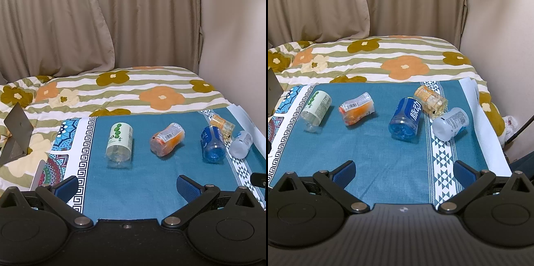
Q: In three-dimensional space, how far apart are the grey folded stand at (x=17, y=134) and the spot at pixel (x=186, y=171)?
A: 756 mm
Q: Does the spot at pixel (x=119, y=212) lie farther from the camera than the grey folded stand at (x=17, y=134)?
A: no
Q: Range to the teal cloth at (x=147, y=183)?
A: 344 mm
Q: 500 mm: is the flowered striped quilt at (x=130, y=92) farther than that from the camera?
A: yes
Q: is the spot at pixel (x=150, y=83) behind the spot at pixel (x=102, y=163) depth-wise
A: yes
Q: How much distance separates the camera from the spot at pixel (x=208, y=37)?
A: 1103 mm
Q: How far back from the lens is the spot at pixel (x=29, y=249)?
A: 33 mm
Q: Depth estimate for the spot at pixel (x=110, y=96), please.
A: 997 mm
